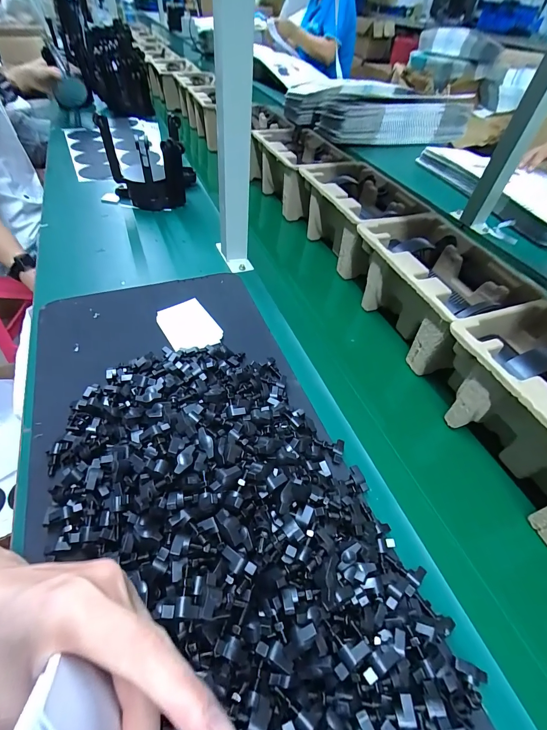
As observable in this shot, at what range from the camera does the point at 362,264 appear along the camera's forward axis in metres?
0.565

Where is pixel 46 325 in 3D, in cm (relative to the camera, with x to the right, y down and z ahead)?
(-35.4, -6.1, 49.9)

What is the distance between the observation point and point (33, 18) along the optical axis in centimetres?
184.2

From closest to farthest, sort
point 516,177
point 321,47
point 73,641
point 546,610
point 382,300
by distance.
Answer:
point 73,641 < point 546,610 < point 382,300 < point 516,177 < point 321,47

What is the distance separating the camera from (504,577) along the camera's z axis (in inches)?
14.06

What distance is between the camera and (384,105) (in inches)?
38.59

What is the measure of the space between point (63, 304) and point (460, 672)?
23.79 inches

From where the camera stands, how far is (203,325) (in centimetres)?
45.6

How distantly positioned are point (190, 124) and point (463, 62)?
1.531 meters

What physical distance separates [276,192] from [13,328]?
991 millimetres

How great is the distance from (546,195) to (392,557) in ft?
3.378

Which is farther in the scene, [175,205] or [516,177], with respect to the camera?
[516,177]

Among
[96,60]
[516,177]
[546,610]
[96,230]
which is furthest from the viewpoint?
[96,60]

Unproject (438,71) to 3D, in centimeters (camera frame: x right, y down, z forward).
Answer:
(82.3, -146.9, 179.3)

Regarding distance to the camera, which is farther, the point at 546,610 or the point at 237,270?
the point at 237,270

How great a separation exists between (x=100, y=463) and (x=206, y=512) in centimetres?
12.2

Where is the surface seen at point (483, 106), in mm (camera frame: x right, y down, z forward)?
(1076, -1327, 1842)

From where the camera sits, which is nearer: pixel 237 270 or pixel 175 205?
pixel 237 270

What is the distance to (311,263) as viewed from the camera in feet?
2.278

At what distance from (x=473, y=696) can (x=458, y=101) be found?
137.8 centimetres

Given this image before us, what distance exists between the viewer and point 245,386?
0.362m

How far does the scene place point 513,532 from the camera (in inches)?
14.34

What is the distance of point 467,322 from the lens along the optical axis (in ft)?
1.186
